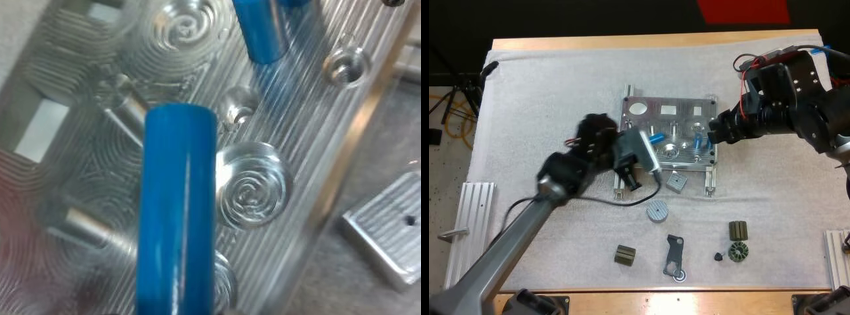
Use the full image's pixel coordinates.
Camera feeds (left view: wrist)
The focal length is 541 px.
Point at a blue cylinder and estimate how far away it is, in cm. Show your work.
Pixel: (180, 232)
Edges: (138, 246), (214, 248)
Size in pixels = √((214 - 138)² + (248 - 246)²) = 76 px
Actual size ≈ 1.4 cm
Distance = focal length · actual size / size in pixels = 541 · 1.4 / 76 = 10.0 cm
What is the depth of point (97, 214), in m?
0.25
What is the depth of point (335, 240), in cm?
27.2
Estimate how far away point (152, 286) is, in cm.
9.8
